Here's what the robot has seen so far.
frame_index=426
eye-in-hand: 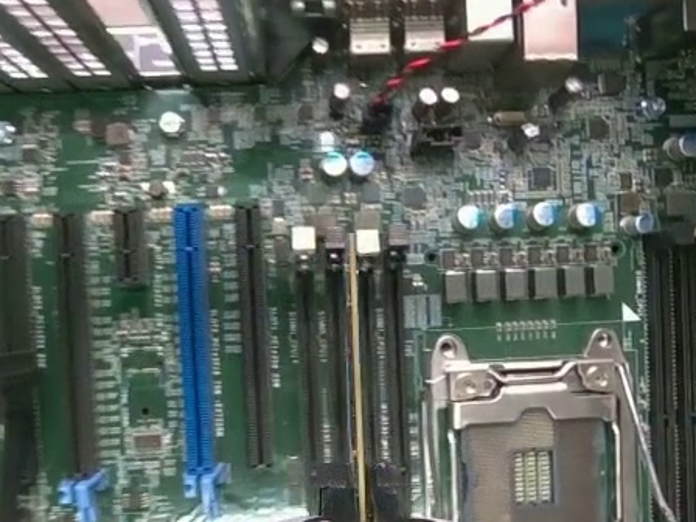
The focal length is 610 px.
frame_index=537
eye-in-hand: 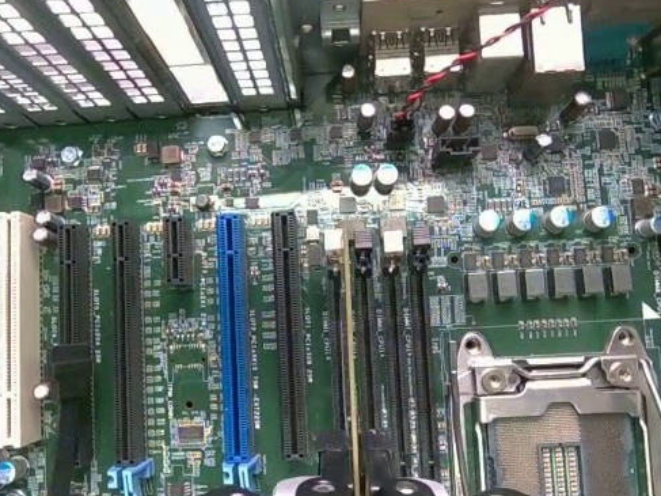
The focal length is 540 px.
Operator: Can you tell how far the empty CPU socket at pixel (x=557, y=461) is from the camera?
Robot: 19.0 cm
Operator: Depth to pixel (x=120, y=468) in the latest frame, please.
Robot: 18.4 cm
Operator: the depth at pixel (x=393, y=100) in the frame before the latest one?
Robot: 21.9 cm
